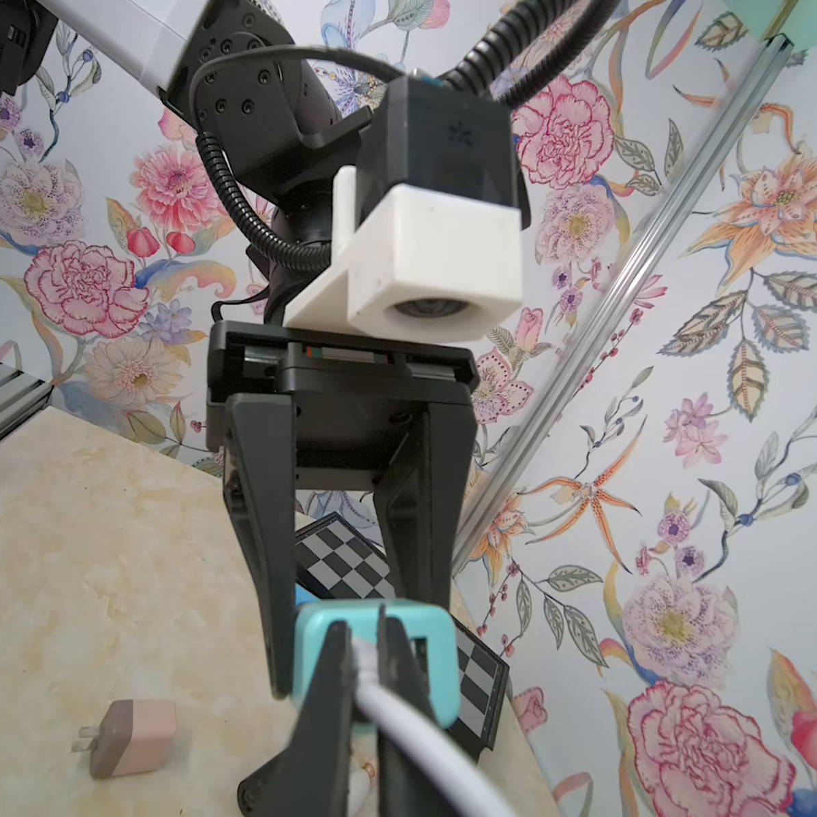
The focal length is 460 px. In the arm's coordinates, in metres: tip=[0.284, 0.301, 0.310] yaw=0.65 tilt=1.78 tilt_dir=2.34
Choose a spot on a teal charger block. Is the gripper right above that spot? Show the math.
Teal charger block: pixel (429, 622)
Spot straight below the gripper: (365, 652)
Gap right in the picture ≈ 0.019 m
Gap up in the picture ≈ 0.020 m
Picture right, in the arm's axes = (cos(yaw), sin(yaw)) = (cos(0.65), sin(0.65)) = (0.796, 0.605)
Picture up, in the arm's axes = (-sin(yaw), cos(yaw)) = (-0.605, 0.796)
Move = gap right × picture right + gap up × picture up = 0.019 × (0.796, 0.605) + 0.020 × (-0.605, 0.796) = (0.003, 0.027) m
New position = tip + move = (0.284, 0.301) + (0.003, 0.027) = (0.287, 0.328) m
Length of the move = √(0.003² + 0.027²) = 0.027 m
Lined up (within 0.02 m)? 0.027 ≥ 0.02, so no
